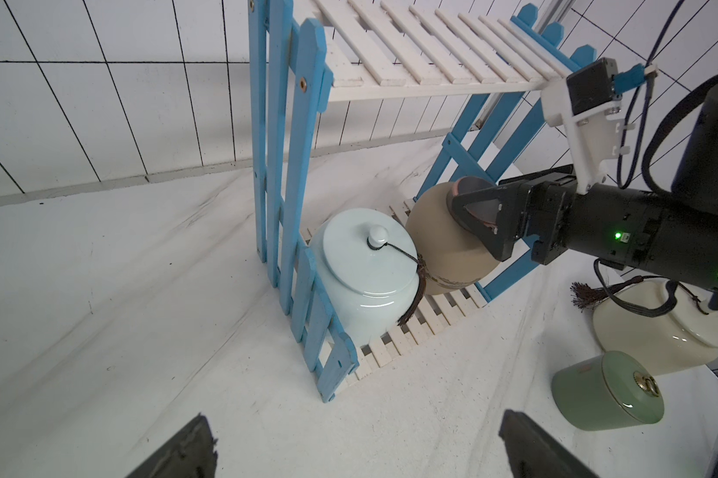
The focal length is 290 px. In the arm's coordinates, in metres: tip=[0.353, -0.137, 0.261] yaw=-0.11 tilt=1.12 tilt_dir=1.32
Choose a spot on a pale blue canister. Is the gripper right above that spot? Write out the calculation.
Pale blue canister: pixel (365, 279)
Going straight down, the gripper lands at: (282, 465)
Offset right in the image ≈ 0.045 m
Offset up in the image ≈ 0.125 m
Image right, in the arm's axes = (cos(yaw), sin(yaw)) = (cos(-0.11), sin(-0.11)) = (0.994, -0.110)
Image up, in the arm's axes = (-sin(yaw), cos(yaw)) = (0.110, 0.994)
Move = offset right × image right + offset up × image up = 0.045 × (0.994, -0.110) + 0.125 × (0.110, 0.994) = (0.058, 0.119) m
Target = tip + move = (0.353, -0.137) + (0.058, 0.119) = (0.411, -0.018) m
Distance to move = √(0.058² + 0.119²) = 0.132 m
Lined up (within 0.02 m)? 0.132 ≥ 0.02, so no
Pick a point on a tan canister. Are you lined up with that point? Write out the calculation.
Tan canister: pixel (440, 255)
Going straight down, the gripper lands at: (282, 465)
Offset right in the image ≈ 0.143 m
Offset up in the image ≈ 0.183 m
Image right, in the arm's axes = (cos(yaw), sin(yaw)) = (cos(-0.11), sin(-0.11)) = (0.994, -0.110)
Image up, in the arm's axes = (-sin(yaw), cos(yaw)) = (0.110, 0.994)
Move = offset right × image right + offset up × image up = 0.143 × (0.994, -0.110) + 0.183 × (0.110, 0.994) = (0.162, 0.166) m
Target = tip + move = (0.353, -0.137) + (0.162, 0.166) = (0.515, 0.029) m
Distance to move = √(0.162² + 0.166²) = 0.232 m
Lined up (within 0.02 m)? 0.232 ≥ 0.02, so no
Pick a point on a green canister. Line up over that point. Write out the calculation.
Green canister: pixel (597, 395)
Going straight down, the gripper lands at: (282, 465)
Offset right in the image ≈ 0.366 m
Offset up in the image ≈ 0.068 m
Image right, in the arm's axes = (cos(yaw), sin(yaw)) = (cos(-0.11), sin(-0.11)) = (0.994, -0.110)
Image up, in the arm's axes = (-sin(yaw), cos(yaw)) = (0.110, 0.994)
Move = offset right × image right + offset up × image up = 0.366 × (0.994, -0.110) + 0.068 × (0.110, 0.994) = (0.371, 0.027) m
Target = tip + move = (0.353, -0.137) + (0.371, 0.027) = (0.724, -0.110) m
Distance to move = √(0.371² + 0.027²) = 0.372 m
Lined up before the move (within 0.02 m)? 0.372 ≥ 0.02, so no
